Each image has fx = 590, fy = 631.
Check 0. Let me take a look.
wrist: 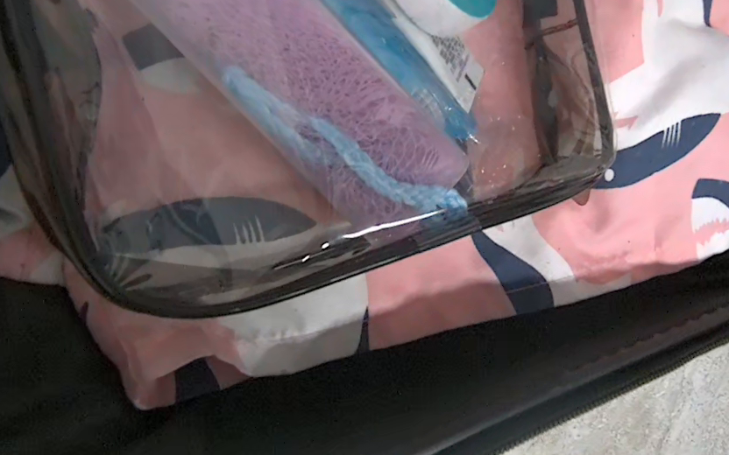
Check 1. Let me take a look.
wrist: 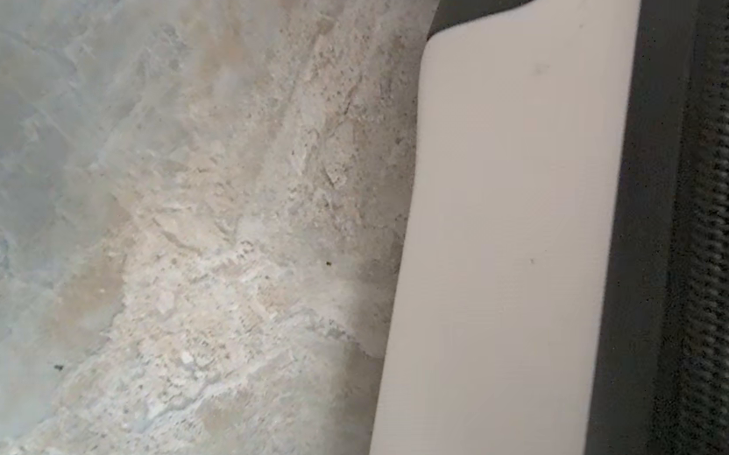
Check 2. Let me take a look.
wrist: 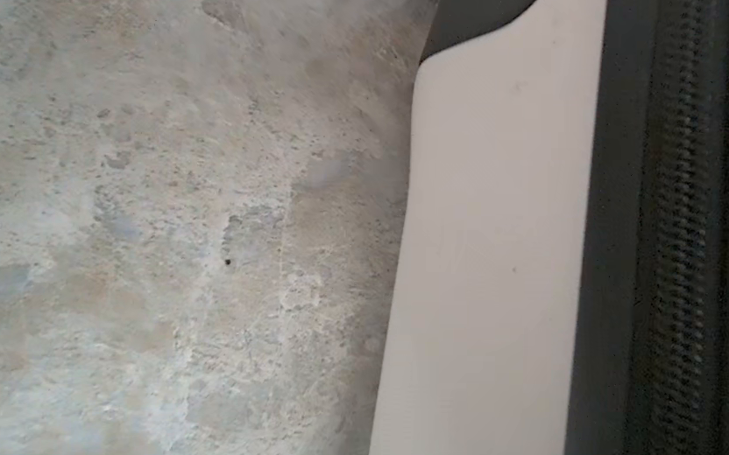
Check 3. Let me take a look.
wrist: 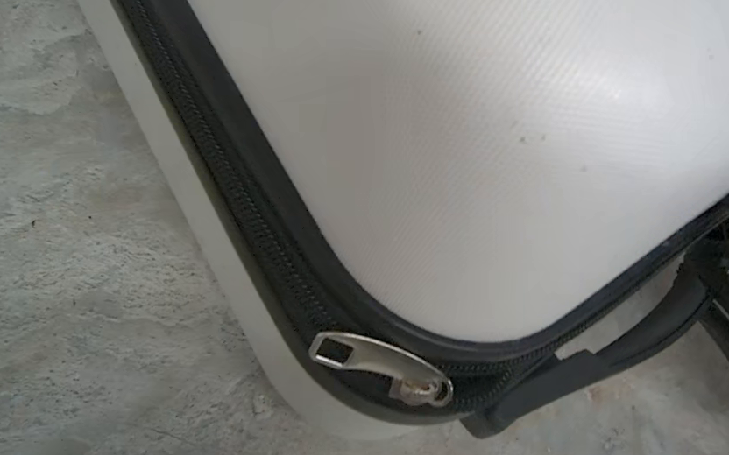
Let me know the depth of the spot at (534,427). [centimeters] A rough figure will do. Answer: 27 cm.
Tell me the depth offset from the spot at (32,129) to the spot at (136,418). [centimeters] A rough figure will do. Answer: -5 cm.
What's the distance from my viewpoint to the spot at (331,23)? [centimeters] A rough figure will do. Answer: 11 cm.
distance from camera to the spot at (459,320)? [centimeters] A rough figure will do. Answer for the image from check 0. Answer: 21 cm.
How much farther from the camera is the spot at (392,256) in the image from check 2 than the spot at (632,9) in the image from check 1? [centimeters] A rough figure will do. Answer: 10 cm.
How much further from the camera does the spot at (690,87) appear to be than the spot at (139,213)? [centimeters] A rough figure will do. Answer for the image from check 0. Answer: 6 cm.
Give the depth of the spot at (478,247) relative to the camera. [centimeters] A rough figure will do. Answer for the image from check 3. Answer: 11 cm.
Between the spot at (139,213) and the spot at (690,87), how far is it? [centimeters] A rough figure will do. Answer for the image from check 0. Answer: 21 cm.
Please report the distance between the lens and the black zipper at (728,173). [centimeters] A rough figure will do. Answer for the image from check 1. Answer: 9 cm.
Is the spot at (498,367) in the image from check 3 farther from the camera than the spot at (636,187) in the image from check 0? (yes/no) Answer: No.
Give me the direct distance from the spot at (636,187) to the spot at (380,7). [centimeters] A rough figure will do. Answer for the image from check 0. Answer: 12 cm.
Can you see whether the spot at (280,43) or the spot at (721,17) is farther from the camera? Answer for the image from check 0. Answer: The spot at (721,17).
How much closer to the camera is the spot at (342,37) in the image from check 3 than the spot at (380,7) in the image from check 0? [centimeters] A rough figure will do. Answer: 8 cm.
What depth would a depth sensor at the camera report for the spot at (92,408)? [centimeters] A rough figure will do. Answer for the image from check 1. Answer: 16 cm.
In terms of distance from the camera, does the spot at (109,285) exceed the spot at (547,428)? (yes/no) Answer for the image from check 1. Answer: Yes.
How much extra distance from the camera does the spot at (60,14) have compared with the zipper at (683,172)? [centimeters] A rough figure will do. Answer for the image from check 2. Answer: 7 cm.
